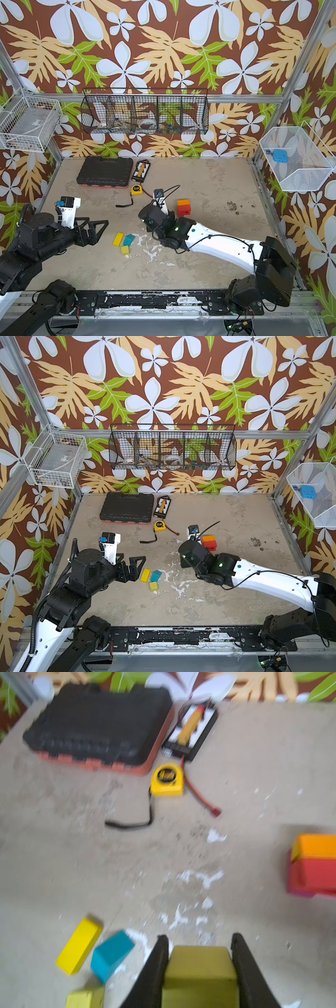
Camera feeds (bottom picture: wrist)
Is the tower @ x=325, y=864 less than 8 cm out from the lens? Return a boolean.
False
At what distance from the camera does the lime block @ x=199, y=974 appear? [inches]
Around 2.7 in
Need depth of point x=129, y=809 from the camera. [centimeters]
Around 36.0 cm
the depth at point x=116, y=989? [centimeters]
Around 25.0 cm
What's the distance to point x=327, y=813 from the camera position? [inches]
Around 10.4 in
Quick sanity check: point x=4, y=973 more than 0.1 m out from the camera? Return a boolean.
True
